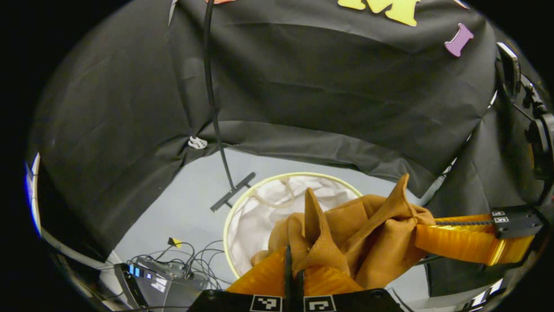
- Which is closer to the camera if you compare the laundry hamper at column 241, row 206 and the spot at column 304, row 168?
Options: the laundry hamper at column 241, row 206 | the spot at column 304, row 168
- the laundry hamper at column 241, row 206
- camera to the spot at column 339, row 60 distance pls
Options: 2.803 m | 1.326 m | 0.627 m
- 0.627 m
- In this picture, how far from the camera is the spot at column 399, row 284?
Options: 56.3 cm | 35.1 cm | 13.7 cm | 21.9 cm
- 56.3 cm
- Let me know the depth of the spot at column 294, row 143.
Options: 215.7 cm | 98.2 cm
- 98.2 cm
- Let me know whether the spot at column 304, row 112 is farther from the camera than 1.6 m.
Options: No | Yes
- No
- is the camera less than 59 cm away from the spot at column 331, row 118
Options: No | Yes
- No
